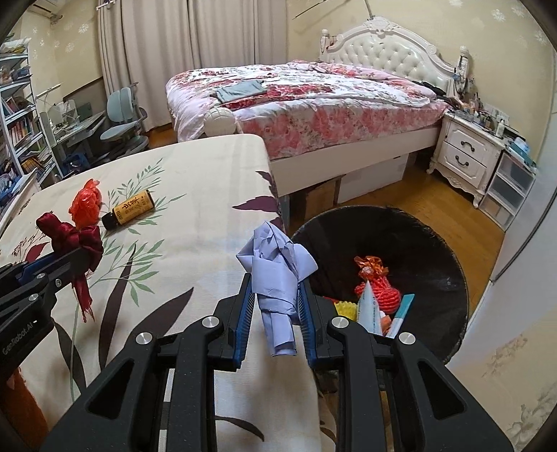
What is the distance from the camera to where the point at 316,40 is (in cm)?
220.2

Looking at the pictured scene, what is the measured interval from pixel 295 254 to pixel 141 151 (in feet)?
8.180

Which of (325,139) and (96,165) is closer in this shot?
(325,139)

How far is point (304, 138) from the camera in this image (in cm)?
75.0

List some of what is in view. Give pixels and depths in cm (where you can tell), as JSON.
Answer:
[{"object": "ribbon", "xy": [71, 239]}, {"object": "crumpled pale blue paper", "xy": [275, 268], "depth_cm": 10.4}, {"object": "black trash bin", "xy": [436, 239], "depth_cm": 27.9}]

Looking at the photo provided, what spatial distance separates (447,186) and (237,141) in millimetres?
1731

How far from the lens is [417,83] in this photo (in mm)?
1245

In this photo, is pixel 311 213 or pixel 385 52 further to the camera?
pixel 385 52

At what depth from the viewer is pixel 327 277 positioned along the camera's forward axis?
325 mm

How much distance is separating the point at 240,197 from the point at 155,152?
25.4 cm

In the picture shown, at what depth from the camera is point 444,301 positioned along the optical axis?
9.26 inches

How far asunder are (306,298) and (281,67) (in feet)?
7.867

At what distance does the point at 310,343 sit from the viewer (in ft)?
0.224

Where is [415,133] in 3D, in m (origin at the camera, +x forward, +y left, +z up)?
(1.100, -0.855, 0.580)

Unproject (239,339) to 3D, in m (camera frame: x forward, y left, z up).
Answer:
(0.070, 0.014, -0.040)

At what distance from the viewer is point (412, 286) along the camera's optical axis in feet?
1.026

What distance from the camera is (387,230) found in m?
0.341

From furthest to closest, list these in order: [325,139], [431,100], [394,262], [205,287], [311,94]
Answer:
[431,100] → [325,139] → [311,94] → [394,262] → [205,287]
